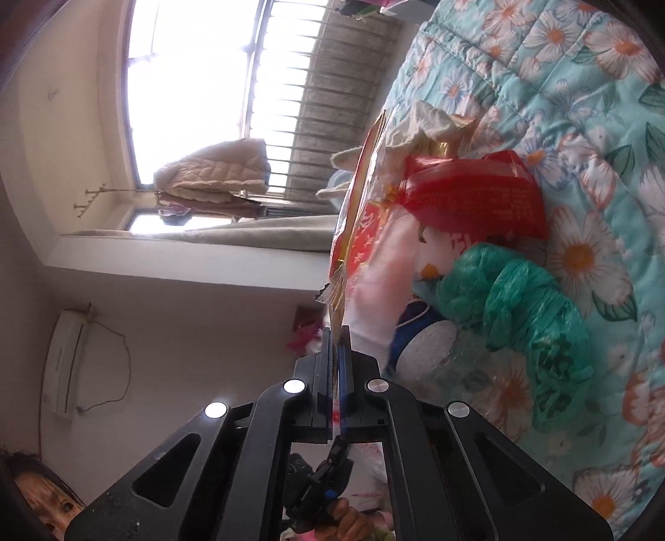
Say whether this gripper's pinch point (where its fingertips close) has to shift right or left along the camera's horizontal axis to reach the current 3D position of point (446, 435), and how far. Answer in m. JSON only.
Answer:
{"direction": "right", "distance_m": 0.031}

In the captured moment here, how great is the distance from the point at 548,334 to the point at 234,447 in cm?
14.1

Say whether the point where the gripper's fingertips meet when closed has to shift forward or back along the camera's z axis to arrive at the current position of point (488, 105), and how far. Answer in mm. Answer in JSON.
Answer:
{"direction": "forward", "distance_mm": 40}

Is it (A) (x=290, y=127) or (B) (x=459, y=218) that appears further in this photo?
(A) (x=290, y=127)

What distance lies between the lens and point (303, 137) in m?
2.043

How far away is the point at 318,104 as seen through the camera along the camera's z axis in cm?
180.5

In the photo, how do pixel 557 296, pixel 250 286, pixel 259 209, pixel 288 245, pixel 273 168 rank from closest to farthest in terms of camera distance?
pixel 557 296, pixel 250 286, pixel 288 245, pixel 259 209, pixel 273 168

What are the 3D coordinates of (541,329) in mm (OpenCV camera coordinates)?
(102, 28, 97)

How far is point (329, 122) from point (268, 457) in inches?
92.40

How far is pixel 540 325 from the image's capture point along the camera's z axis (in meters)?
0.099

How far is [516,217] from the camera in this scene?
0.128 m

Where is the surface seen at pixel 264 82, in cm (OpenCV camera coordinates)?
(-60.5, -154.9, 157.0)

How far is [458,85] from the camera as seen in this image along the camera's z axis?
0.204 meters

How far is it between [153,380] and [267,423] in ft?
5.809

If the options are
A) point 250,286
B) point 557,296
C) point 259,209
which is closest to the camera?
point 557,296

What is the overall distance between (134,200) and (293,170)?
1.900 metres

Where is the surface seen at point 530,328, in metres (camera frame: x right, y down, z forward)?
(0.100, 0.028, 0.105)

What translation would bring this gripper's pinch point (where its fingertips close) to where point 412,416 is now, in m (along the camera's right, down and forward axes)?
(0.020, 0.004, -0.066)

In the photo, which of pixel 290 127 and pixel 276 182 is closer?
pixel 290 127

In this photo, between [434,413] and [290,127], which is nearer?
[434,413]

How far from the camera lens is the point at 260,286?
51.18 inches

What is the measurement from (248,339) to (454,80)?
5.488 ft

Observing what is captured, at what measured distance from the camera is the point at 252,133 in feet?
6.291

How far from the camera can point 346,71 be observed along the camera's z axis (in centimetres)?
157.9

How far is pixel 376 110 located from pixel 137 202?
8.800 feet

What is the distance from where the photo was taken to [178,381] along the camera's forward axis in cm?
129.0

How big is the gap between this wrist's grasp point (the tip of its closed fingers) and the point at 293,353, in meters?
1.585
